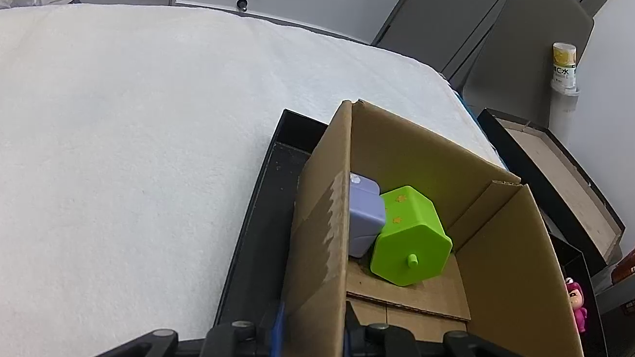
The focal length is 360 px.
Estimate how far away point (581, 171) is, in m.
0.715
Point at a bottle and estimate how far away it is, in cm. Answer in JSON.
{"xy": [565, 63], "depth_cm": 62.3}
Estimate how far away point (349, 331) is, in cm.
10.8
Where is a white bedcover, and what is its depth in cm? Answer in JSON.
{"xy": [97, 167], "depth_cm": 21.0}
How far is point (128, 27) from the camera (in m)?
0.306
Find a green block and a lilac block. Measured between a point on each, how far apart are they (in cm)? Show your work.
Green block: at (412, 245), depth: about 21.6 cm
Lilac block: at (364, 216), depth: about 21.0 cm
Gap in the image plane: about 3.6 cm
Depth gap = 21.6 - 21.0 = 0.6 cm
Straight-line distance = sqrt(gap in the image plane^2 + depth gap^2) = sqrt(3.6^2 + 0.6^2) = 3.6 cm
